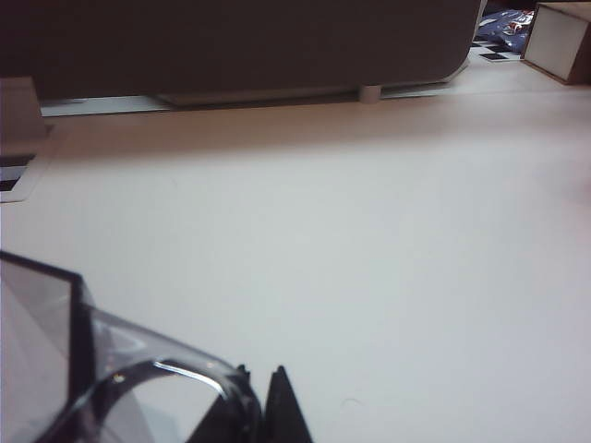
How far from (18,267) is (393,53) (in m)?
0.38

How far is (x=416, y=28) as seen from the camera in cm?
41.7

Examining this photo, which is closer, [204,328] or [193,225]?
[204,328]

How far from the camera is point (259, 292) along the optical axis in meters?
0.23

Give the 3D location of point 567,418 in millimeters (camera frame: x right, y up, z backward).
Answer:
(112, -84, -176)

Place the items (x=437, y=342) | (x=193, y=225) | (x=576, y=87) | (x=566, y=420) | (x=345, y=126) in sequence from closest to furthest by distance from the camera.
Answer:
1. (x=566, y=420)
2. (x=437, y=342)
3. (x=193, y=225)
4. (x=345, y=126)
5. (x=576, y=87)

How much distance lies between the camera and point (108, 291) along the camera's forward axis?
23.1cm

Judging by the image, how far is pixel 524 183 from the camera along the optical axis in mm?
328

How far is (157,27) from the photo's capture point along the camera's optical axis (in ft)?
1.23

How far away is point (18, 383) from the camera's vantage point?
191mm

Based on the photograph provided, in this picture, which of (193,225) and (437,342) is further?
(193,225)

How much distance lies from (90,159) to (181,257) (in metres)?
0.16

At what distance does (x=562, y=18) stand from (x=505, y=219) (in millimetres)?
376

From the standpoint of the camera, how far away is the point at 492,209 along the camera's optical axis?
11.78 inches

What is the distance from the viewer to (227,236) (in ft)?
0.89

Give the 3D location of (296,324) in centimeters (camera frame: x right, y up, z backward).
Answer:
(-0.2, -5.3, -21.4)

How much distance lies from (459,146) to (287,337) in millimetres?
258

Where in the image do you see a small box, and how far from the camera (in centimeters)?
(559, 41), 52.2 centimeters
